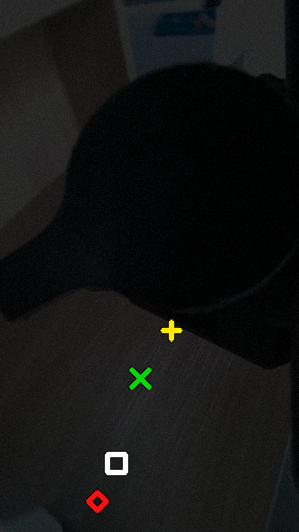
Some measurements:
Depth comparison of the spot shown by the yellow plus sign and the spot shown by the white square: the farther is the spot shown by the yellow plus sign.
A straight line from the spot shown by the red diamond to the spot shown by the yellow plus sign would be 164 mm long.
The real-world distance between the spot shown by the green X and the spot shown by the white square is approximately 75 mm.
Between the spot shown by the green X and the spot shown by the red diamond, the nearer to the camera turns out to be the spot shown by the red diamond.
